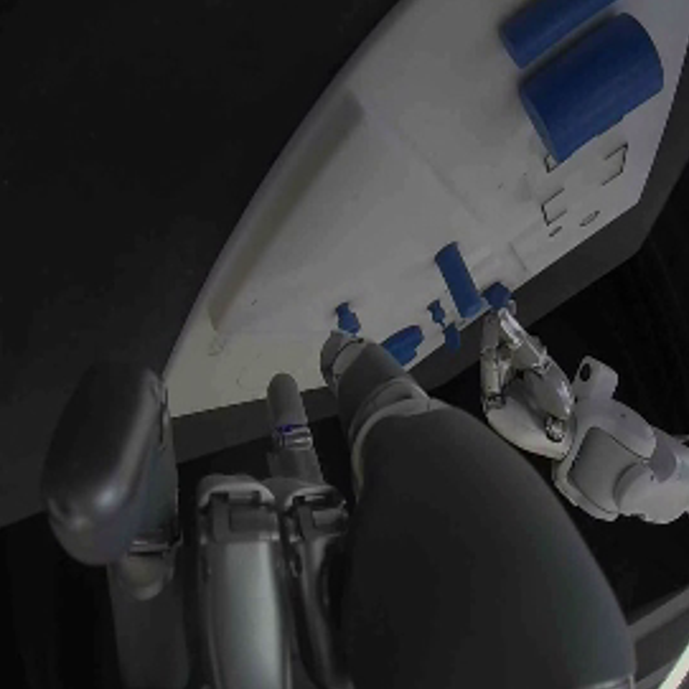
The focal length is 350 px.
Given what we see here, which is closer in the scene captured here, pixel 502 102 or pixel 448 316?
pixel 502 102

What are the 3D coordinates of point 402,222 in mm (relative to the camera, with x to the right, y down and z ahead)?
(28, -49, 167)

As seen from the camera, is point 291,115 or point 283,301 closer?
point 291,115

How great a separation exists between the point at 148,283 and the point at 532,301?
581mm

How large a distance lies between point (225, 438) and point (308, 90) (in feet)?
1.029

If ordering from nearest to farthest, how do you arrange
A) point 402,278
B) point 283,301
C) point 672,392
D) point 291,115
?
point 291,115
point 283,301
point 402,278
point 672,392

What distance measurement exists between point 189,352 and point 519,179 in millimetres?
220

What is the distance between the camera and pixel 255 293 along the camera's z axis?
156 mm

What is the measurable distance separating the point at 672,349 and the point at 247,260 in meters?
1.682

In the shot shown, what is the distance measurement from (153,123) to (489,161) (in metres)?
0.161

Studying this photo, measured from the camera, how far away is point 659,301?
1.073 metres

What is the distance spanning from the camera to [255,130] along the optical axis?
4.67 inches

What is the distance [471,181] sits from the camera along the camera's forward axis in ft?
0.608

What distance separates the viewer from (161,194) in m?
0.117

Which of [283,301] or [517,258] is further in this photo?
[517,258]

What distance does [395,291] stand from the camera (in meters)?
0.225

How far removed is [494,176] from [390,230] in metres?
0.079

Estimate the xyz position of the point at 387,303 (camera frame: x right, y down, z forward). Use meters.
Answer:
(0.030, -0.023, 0.240)

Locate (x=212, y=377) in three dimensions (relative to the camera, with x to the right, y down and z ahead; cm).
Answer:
(-9.2, 1.6, 22.9)

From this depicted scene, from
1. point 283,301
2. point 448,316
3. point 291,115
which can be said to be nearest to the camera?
point 291,115

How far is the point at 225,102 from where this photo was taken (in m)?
0.104

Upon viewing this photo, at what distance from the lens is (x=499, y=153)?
0.171 meters

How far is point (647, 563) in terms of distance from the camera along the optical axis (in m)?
0.962
